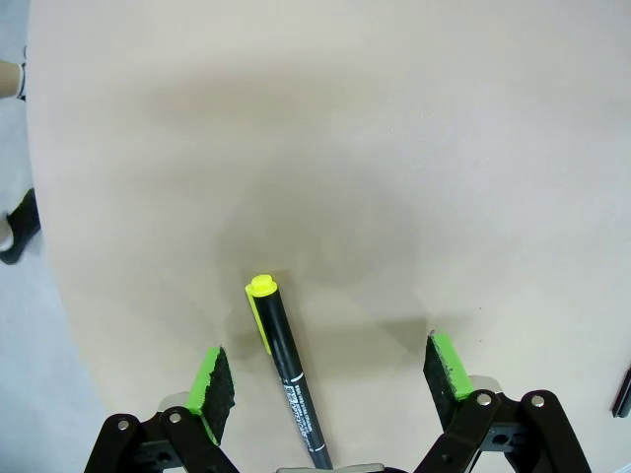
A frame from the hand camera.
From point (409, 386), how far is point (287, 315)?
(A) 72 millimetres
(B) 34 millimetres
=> (A)
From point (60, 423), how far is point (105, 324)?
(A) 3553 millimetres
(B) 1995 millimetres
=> (B)
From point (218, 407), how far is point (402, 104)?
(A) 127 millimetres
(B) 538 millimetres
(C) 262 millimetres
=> (A)
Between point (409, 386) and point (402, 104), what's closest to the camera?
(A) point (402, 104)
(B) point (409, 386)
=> (A)
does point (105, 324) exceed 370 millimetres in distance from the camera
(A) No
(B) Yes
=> (A)
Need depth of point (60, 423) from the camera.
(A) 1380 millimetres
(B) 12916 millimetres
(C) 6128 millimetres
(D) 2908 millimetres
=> (A)
